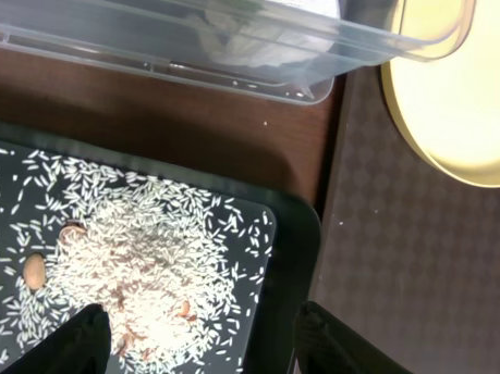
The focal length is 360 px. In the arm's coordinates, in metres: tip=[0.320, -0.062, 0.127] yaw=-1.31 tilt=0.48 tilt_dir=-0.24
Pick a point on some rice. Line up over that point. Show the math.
Rice: pixel (143, 259)
Going straight down, the gripper lands at: (146, 242)
Gap right in the image ≈ -0.002 m
Gap up in the image ≈ -0.010 m
Image right, in the arm's axes = (cos(yaw), sin(yaw)) = (cos(-1.31), sin(-1.31)) = (0.258, -0.966)
Image up, in the arm's axes = (-sin(yaw), cos(yaw)) = (0.966, 0.258)
Move = gap right · image right + gap up · image up = -0.002 · (0.258, -0.966) + (-0.010) · (0.966, 0.258) = (-0.010, -0.001) m
Goal = tip + move = (0.320, -0.062) + (-0.010, -0.001) = (0.310, -0.063) m
Length of the move = √((-0.010)² + (-0.001)²) = 0.010 m
Lined up to begin with (within 0.02 m)? 0.010 < 0.02, so yes
